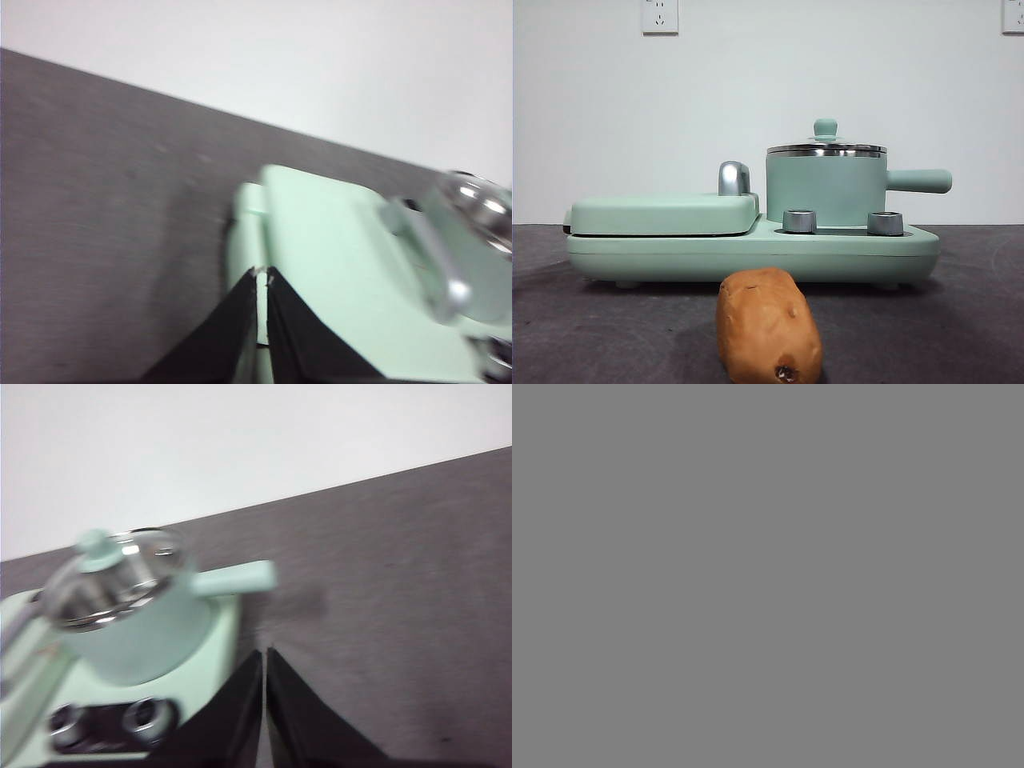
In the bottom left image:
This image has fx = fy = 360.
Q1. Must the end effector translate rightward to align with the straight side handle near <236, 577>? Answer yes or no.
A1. No

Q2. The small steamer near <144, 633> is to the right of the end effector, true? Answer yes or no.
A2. No

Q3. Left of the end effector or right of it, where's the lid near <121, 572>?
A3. left

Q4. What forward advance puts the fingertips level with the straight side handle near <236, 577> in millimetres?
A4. 222

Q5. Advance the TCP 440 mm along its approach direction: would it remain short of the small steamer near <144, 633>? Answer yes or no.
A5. No

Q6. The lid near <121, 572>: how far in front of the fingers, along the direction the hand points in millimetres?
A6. 233

